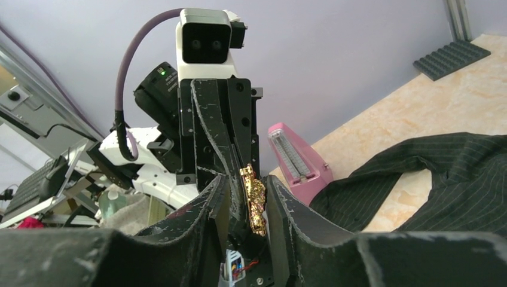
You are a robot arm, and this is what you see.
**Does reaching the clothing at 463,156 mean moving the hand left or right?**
Right.

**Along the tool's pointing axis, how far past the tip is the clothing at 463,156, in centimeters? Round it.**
Roughly 18 centimetres.

